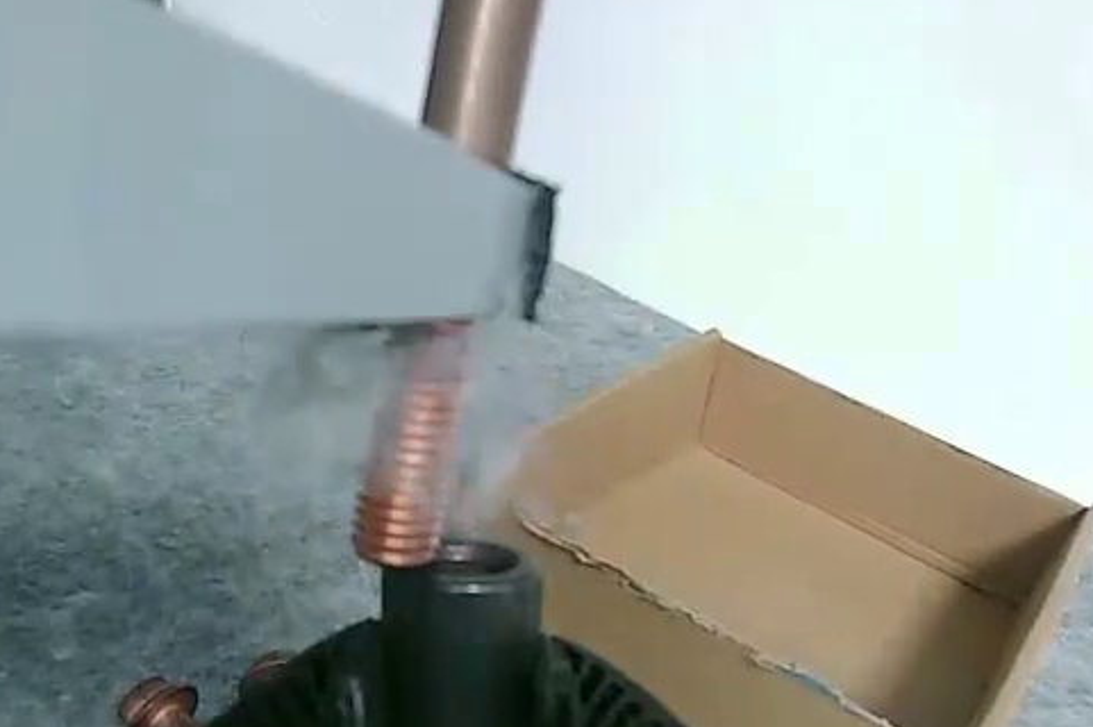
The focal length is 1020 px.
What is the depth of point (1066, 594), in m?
0.292
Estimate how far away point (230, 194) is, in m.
0.067
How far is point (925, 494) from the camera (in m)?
0.366
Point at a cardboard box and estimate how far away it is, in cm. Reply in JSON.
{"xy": [828, 585], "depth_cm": 35.7}
